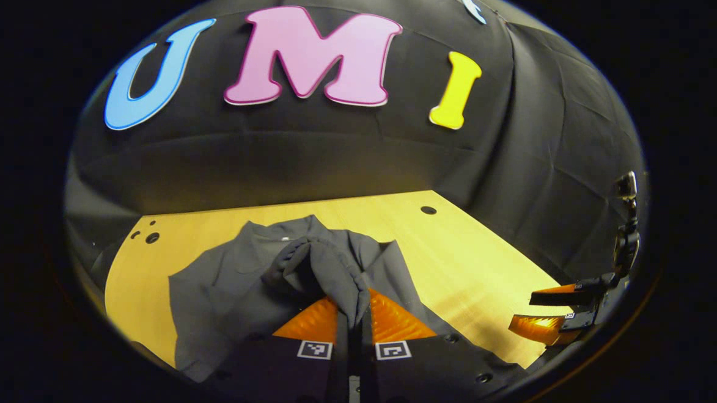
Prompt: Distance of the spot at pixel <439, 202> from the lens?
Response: 0.671 meters

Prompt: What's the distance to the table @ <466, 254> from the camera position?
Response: 0.438 meters

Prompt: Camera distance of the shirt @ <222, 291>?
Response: 0.248 meters

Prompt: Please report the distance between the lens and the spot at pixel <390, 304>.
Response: 0.107 meters

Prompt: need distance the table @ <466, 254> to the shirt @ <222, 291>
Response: 0.558 meters

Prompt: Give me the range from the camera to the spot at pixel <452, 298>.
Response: 0.319 meters

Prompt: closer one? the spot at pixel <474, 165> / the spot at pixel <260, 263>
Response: The spot at pixel <260, 263>

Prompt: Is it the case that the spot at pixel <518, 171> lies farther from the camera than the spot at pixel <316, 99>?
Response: Yes

